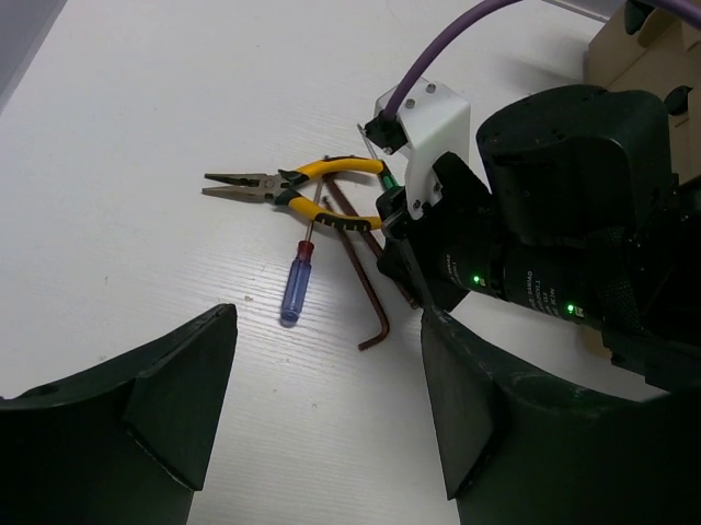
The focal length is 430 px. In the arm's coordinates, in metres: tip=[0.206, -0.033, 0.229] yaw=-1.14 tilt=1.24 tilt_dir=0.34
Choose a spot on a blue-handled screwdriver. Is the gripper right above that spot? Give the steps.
Blue-handled screwdriver: at (300, 270)
Spot straight below the gripper: (272, 376)
Offset right in the image ≈ 0.018 m
Offset up in the image ≈ 0.089 m
Image right, in the arm's axes = (cos(yaw), sin(yaw)) = (cos(-1.14), sin(-1.14)) = (0.418, -0.909)
Image up, in the arm's axes = (-sin(yaw), cos(yaw)) = (0.909, 0.418)
Move = offset right × image right + offset up × image up = 0.018 × (0.418, -0.909) + 0.089 × (0.909, 0.418) = (0.088, 0.021) m
Target = tip + move = (0.206, -0.033) + (0.088, 0.021) = (0.294, -0.012) m
Length of the move = √(0.088² + 0.021²) = 0.090 m
Lined up (within 0.02 m)? 0.090 ≥ 0.02, so no
